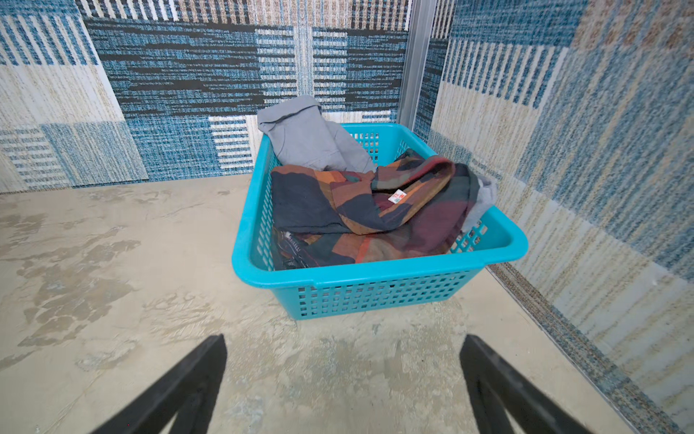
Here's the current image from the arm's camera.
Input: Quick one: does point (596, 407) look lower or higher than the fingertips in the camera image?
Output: Lower
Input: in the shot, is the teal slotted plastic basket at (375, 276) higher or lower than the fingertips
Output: Higher
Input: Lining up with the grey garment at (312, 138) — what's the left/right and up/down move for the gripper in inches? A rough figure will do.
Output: Left by 2in and up by 0in
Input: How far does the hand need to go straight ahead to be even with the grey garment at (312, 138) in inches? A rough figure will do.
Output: 15in
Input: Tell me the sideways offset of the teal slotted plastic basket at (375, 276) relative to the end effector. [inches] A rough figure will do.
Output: Right by 1in
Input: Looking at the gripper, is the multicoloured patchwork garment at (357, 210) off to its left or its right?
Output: Right
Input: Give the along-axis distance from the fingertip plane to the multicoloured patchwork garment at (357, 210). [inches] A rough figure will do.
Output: 7in
